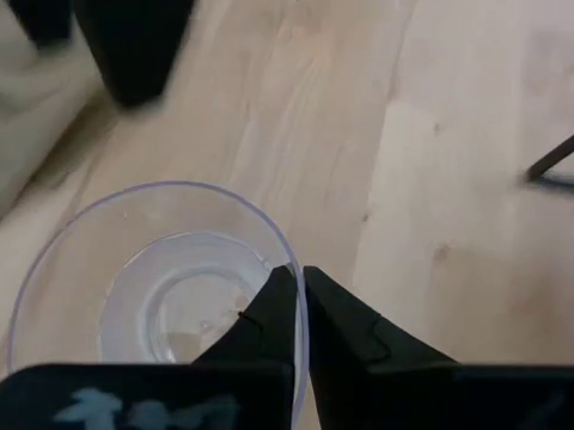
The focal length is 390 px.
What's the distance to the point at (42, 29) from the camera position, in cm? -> 11 centimetres
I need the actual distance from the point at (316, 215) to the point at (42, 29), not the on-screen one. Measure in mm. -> 178 millimetres
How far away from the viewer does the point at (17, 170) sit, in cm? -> 24 centimetres
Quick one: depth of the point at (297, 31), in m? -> 0.31 metres
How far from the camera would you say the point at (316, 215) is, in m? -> 0.25 metres
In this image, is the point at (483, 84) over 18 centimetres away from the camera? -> Yes
